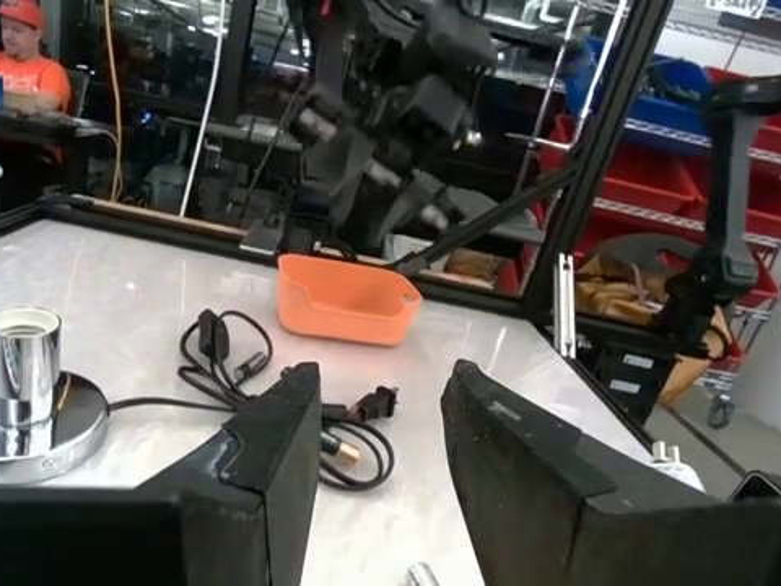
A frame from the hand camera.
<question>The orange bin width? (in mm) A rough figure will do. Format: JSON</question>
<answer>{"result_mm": 150}</answer>
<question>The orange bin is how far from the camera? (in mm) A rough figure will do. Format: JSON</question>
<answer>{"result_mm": 648}</answer>
